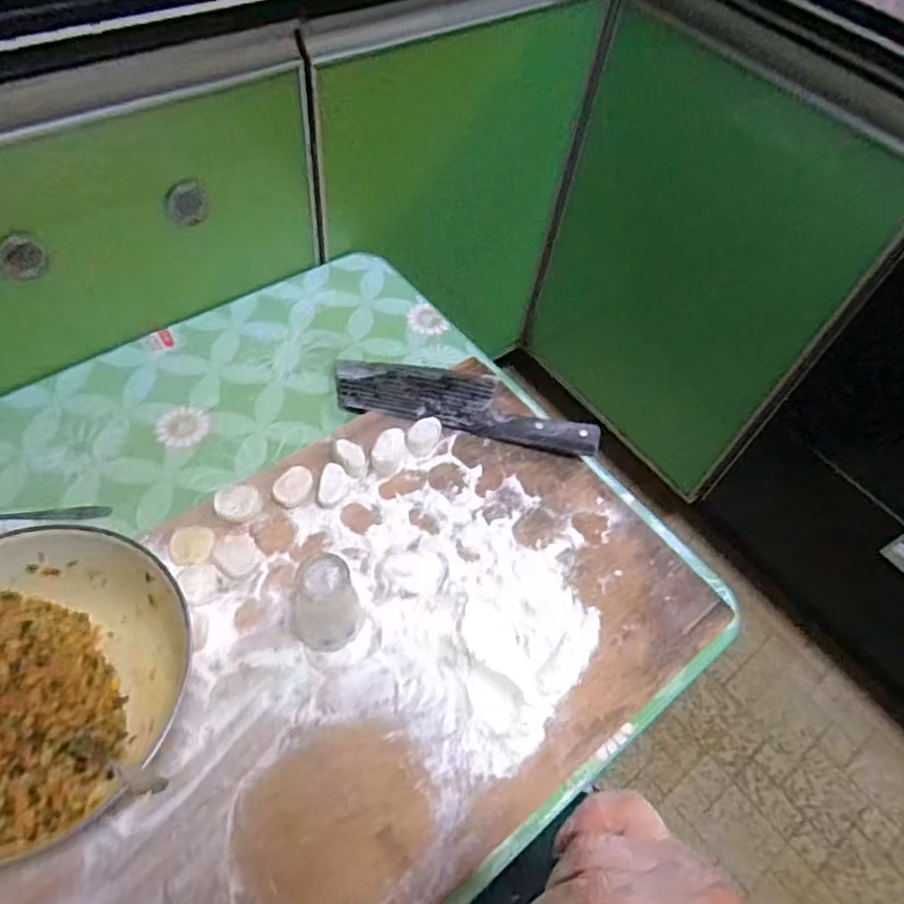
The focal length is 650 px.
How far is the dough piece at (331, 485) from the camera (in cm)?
57.5
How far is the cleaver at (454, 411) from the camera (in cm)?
64.6
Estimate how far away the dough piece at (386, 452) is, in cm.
60.3
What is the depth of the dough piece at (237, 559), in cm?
53.5
